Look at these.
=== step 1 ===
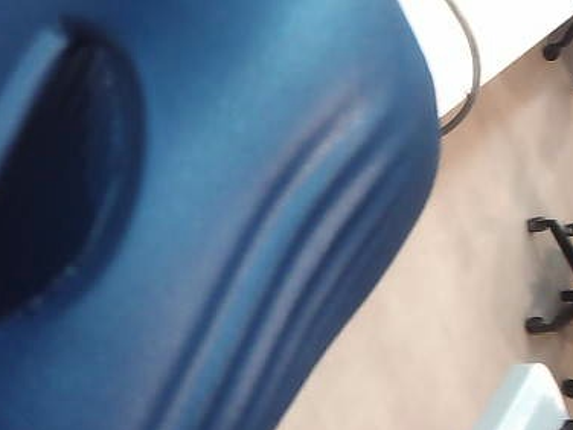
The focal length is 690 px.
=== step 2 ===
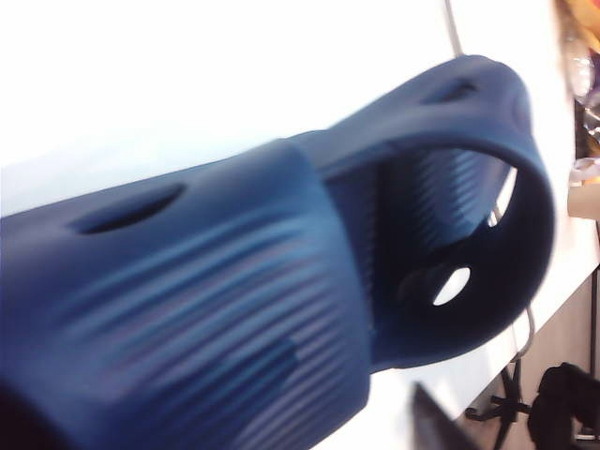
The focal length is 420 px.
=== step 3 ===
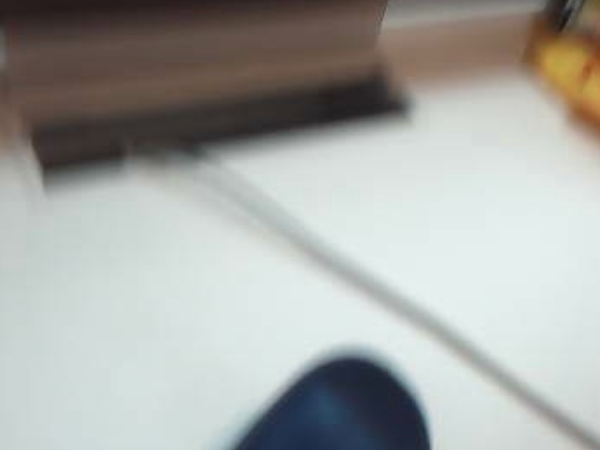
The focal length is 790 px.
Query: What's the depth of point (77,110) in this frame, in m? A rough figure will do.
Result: approximately 0.7 metres
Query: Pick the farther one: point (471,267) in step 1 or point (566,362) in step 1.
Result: point (566,362) in step 1
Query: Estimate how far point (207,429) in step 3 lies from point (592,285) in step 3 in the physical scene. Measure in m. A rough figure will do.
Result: approximately 0.4 metres
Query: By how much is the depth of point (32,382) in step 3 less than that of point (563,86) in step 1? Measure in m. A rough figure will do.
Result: 2.8 metres
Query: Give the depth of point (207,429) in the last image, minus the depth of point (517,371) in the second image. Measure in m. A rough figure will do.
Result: -2.4 metres
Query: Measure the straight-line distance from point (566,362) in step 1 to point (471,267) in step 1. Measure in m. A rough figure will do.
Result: approximately 0.9 metres
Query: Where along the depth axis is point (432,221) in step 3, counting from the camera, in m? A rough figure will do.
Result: approximately 0.7 metres
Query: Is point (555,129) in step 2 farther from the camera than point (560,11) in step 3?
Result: no
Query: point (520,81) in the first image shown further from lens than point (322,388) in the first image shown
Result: yes
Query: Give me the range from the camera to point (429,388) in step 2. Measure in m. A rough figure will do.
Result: approximately 0.4 metres
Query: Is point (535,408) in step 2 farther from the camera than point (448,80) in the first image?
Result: yes
